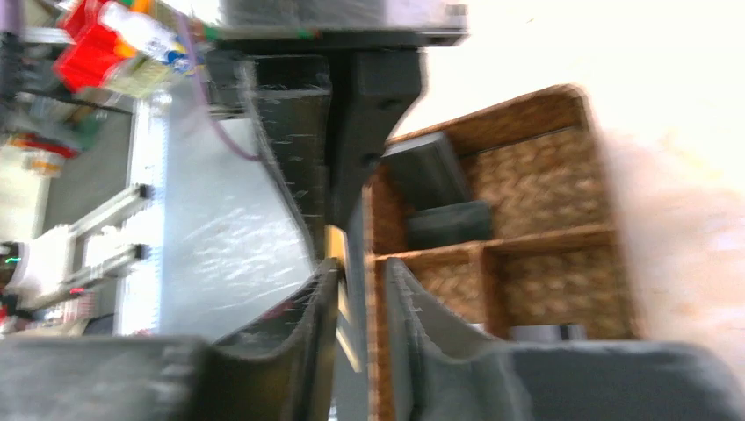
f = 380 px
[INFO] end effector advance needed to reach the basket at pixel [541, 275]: 0.088 m
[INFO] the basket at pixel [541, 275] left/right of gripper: right
